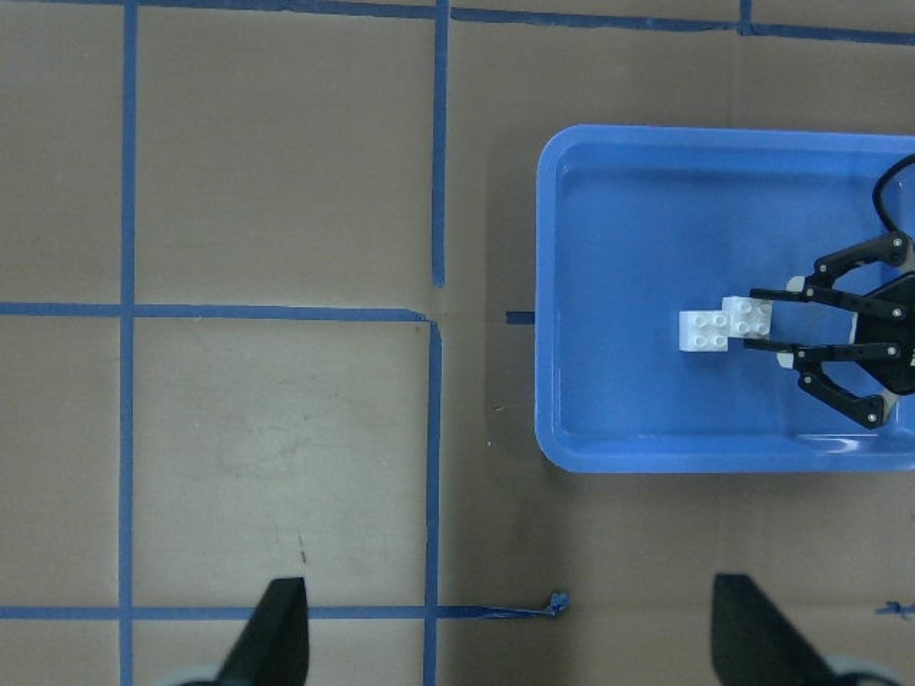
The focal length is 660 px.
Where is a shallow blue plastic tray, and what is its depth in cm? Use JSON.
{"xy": [662, 222], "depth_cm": 53.8}
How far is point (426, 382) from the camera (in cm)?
53.2
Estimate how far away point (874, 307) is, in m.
0.445
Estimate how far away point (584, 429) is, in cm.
53.9
